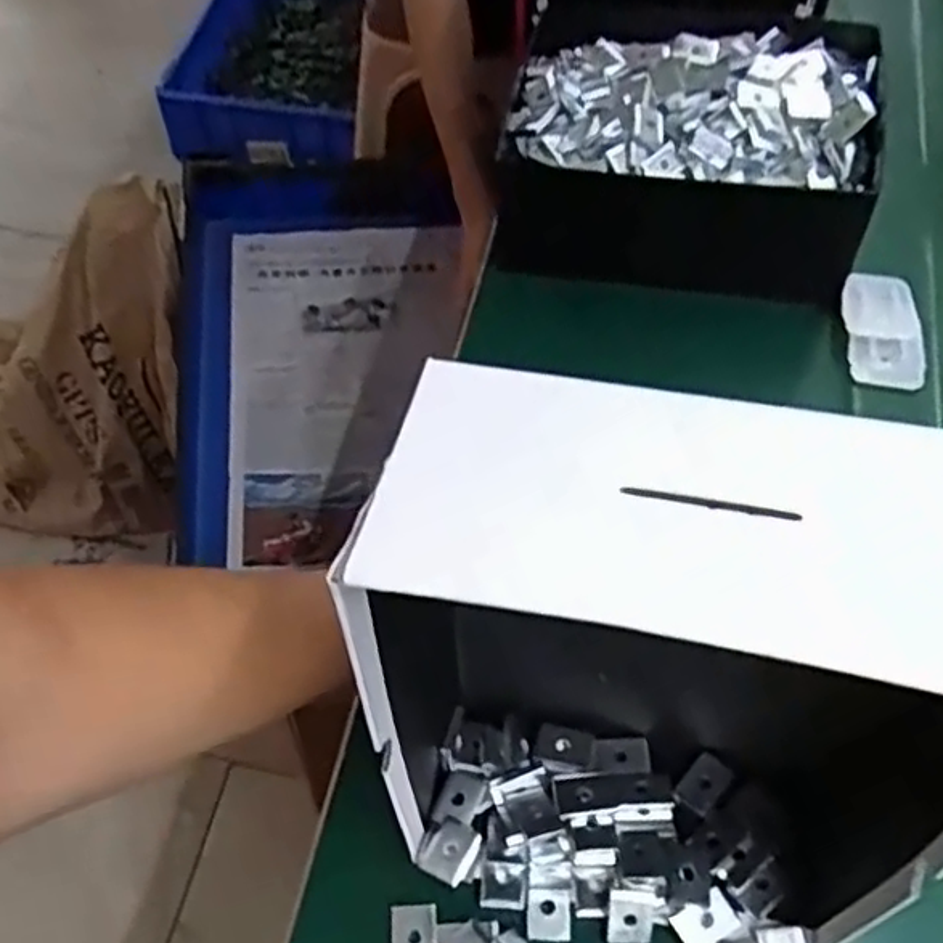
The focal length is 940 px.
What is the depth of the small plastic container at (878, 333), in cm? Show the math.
Endpoints: (875, 274), (891, 391)
Real size ≈ 7.6 cm
Size in the image = √((891 − 875)² + (391 − 274)²) = 118 px
Distance = focal length × real size ÷ size in the image = 940 × 7.6 ÷ 118 = 60.5 cm
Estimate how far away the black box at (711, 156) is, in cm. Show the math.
Endpoints: (499, 159), (880, 159)
Real size ≈ 25.9 cm
Size in the image = 880 − 499 = 381 px
Distance = focal length × real size ÷ size in the image = 940 × 25.9 ÷ 381 = 63.9 cm
